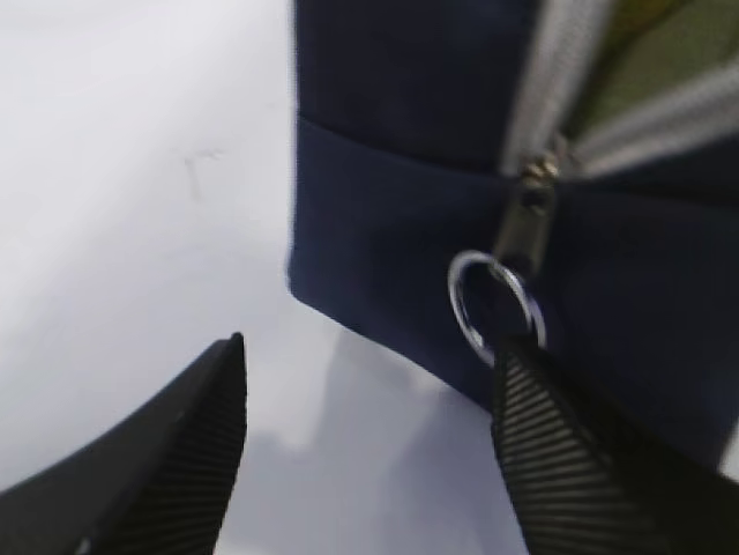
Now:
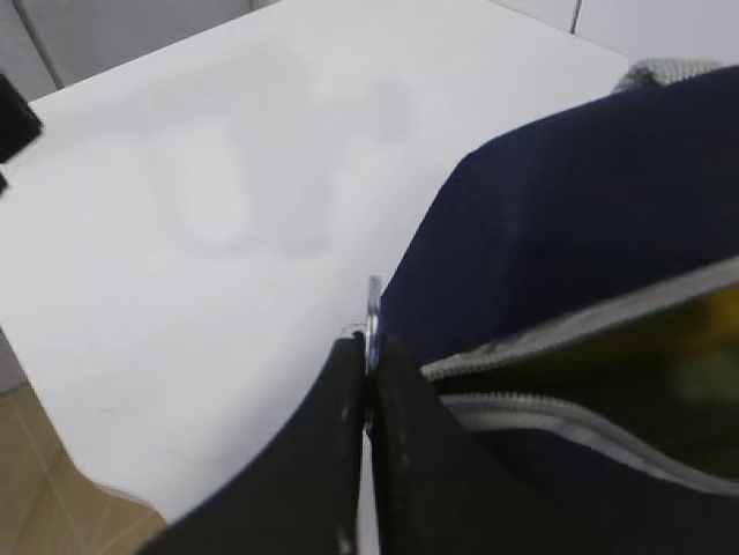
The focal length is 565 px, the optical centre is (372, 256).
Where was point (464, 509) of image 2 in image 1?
on the gripper
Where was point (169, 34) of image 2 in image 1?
out of view
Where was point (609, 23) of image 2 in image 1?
out of view
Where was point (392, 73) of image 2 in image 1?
out of view
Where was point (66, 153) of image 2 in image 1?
out of view
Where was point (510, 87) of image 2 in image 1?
out of view
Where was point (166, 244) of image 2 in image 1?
out of view
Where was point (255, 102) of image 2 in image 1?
out of view
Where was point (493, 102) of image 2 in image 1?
out of view
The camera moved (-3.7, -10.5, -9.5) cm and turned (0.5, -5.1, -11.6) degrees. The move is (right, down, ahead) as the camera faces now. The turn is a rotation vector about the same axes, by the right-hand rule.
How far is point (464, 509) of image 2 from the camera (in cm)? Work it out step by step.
Same point in image 1: it moves with the camera, so can't triangulate
Depth ≈ 6.3 cm
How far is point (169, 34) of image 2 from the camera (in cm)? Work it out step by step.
Same point in image 1: out of view, so can't triangulate
Depth ≈ 109.2 cm
